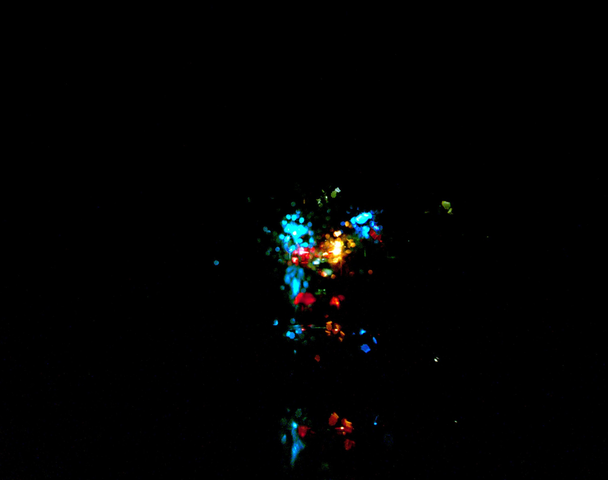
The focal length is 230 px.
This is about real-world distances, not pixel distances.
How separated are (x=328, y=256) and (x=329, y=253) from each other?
18cm

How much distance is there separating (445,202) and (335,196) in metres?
35.6

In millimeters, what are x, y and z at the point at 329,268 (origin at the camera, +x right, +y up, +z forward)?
(850, -1181, 9175)

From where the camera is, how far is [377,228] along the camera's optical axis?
46.7 m

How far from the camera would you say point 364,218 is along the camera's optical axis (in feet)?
132

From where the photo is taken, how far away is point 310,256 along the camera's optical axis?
9282 mm

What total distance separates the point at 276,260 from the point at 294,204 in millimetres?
25863

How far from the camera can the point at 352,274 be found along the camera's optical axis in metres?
9.21

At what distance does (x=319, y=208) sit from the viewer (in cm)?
4159

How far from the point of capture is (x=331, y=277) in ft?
29.8

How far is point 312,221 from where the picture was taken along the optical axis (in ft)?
137

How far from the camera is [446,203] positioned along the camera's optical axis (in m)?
6.53

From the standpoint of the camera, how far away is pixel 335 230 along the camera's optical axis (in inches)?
1621

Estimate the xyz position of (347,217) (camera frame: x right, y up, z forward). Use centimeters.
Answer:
(695, 367, 4060)

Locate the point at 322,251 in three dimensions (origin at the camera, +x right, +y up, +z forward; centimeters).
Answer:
(57, -50, 927)
